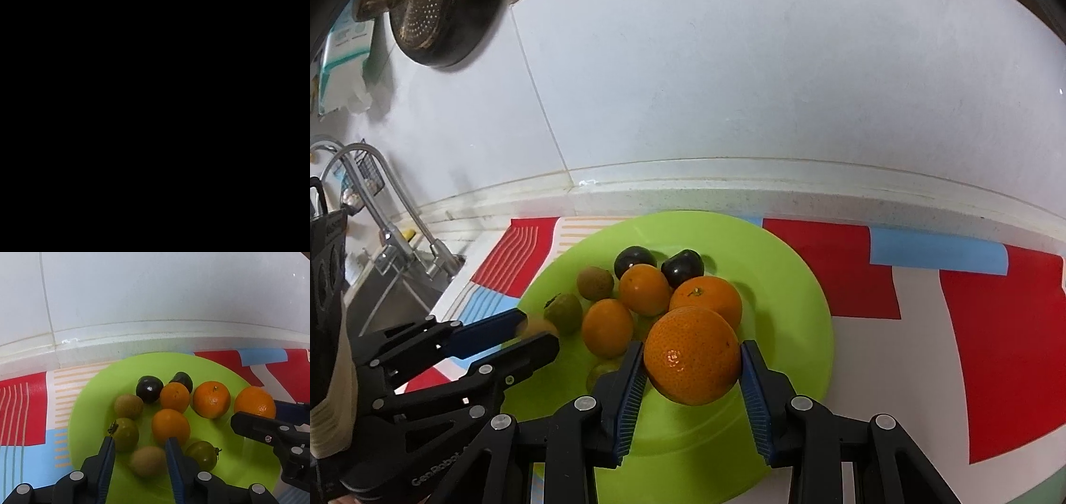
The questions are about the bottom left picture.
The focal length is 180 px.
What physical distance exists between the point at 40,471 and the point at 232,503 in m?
0.16

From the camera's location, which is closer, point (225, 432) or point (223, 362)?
point (225, 432)

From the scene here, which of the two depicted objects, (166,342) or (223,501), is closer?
(223,501)

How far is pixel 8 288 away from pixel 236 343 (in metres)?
0.34

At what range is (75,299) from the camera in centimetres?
18.5

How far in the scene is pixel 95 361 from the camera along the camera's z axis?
228 mm

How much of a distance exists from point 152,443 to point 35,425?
12.7 cm

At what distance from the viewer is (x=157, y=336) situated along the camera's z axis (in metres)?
0.24

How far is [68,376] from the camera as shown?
210mm

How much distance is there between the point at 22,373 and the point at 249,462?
288 millimetres

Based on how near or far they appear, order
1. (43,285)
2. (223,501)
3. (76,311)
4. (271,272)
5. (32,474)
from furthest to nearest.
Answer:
(271,272) → (76,311) → (43,285) → (32,474) → (223,501)

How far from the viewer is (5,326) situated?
16.5cm

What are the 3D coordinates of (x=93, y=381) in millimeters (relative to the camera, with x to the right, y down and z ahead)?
(-68, 3, 195)

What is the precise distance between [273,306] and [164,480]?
34.5 centimetres

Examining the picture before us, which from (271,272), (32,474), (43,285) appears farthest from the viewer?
(271,272)

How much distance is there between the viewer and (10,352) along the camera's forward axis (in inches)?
7.27

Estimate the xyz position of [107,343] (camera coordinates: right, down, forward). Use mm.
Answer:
(-59, -44, 222)

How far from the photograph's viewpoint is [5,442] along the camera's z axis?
0.441ft

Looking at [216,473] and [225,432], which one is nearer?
[216,473]

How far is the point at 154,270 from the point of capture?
7.58 inches

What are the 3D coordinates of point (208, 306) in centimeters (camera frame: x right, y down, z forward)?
(7.9, -10.6, 24.6)

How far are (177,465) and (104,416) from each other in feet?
0.34

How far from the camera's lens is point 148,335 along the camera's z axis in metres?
0.24
